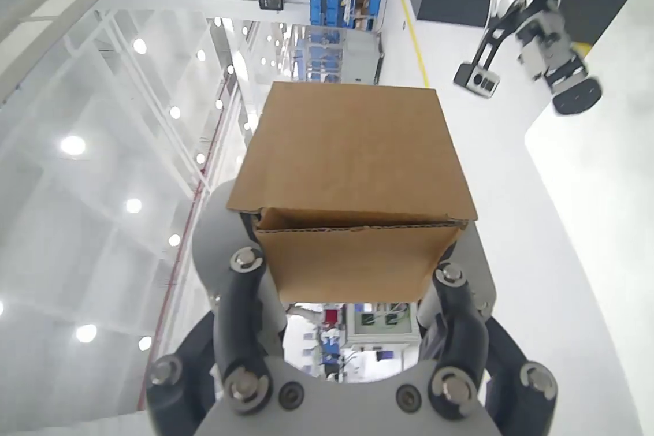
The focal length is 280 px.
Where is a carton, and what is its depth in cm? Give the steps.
Location: (352, 161)
Endpoints: (231, 190), (471, 196)
Span in pixels = sqrt((471 - 231)^2 + (196 - 190)^2) = 240 px
Actual span: about 8.5 cm
Distance = focal length * actual span / span in pixels = 280 * 8.5 / 240 = 9.9 cm
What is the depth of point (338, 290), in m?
0.130
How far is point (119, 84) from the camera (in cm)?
584.5
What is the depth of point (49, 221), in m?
4.579
